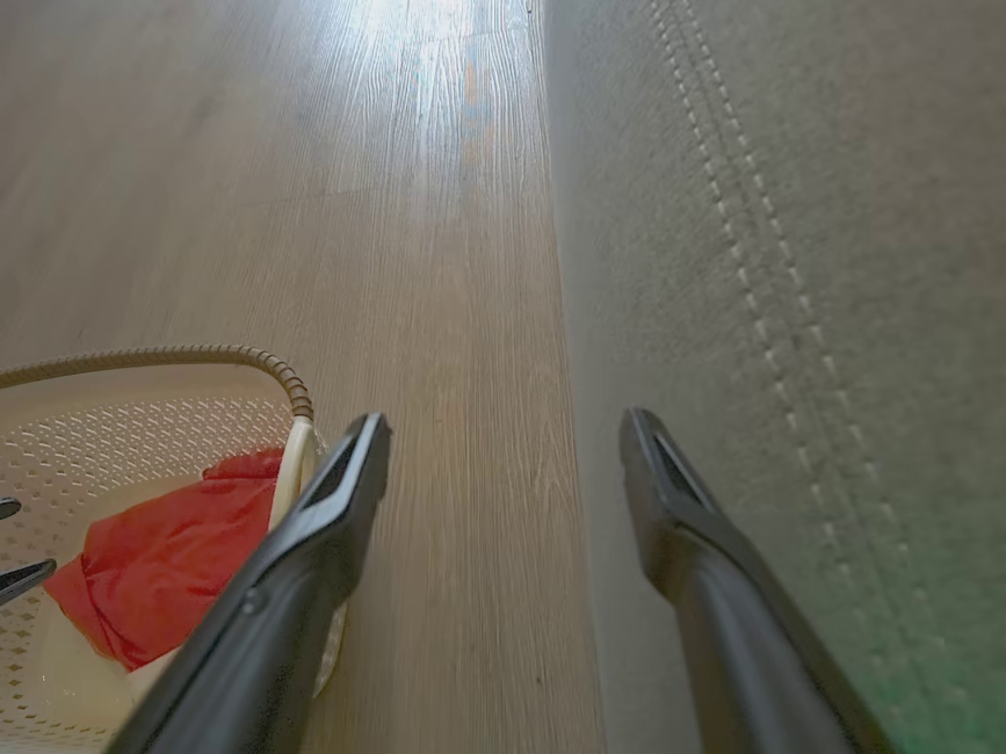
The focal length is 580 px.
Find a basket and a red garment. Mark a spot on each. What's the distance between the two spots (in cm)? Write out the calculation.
Basket: at (78, 433), depth ≈ 40.1 cm
Red garment: at (135, 589), depth ≈ 39.9 cm
Difference across the image ≈ 11.7 cm
Depth difference = 40.1 - 39.9 = 0.2 cm
Total distance = √(difference across the image² + depth difference²) = √(11.7² + 0.2²) = 11.7 cm
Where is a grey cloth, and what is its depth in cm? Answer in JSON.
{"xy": [898, 114], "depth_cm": 12.0}
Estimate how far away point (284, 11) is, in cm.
96.8
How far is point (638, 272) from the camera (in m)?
0.180
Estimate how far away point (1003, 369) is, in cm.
9.1
